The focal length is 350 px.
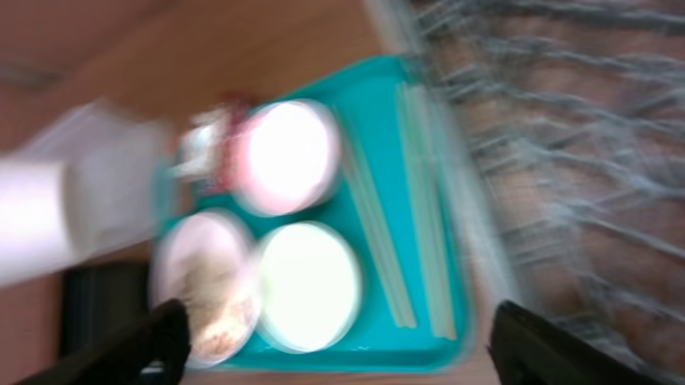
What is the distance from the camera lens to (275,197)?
1.197ft

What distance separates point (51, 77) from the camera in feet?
2.635

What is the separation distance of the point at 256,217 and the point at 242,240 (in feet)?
0.107

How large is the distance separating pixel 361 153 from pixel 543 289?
0.664 feet

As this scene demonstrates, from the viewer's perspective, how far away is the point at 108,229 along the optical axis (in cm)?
48.3

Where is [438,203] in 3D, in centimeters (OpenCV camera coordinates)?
(9.0, 1.1, 31.6)

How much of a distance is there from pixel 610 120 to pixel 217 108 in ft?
1.331

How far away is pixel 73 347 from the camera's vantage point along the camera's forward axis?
0.608 metres

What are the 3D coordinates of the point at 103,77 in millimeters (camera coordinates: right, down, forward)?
(-469, -226, 682)

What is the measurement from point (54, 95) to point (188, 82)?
1.657 ft

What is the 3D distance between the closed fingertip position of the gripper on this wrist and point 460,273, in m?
0.231

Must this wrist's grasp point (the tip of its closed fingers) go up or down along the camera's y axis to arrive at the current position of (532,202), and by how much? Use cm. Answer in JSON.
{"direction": "up", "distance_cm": 2.6}

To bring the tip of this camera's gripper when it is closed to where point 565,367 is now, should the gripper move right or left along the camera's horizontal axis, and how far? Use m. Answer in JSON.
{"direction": "right", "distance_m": 0.043}

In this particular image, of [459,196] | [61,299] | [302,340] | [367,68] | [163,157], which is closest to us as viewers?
[459,196]

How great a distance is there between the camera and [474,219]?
8.13 inches

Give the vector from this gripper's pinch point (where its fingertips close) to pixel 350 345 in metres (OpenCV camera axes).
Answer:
(0.011, 0.121, 0.253)

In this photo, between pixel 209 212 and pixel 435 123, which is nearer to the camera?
pixel 435 123

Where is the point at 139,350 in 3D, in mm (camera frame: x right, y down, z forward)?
(-42, 33, 72)

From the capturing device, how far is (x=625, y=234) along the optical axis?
24.3cm

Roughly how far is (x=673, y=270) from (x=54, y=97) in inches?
42.54

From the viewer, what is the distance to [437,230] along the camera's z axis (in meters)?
0.314

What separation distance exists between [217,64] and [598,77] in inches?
17.95

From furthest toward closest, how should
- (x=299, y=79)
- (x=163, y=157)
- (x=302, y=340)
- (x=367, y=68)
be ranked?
(x=163, y=157), (x=299, y=79), (x=367, y=68), (x=302, y=340)

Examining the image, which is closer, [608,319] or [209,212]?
[608,319]

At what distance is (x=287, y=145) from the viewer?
14.91 inches

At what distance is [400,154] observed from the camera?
34.1cm
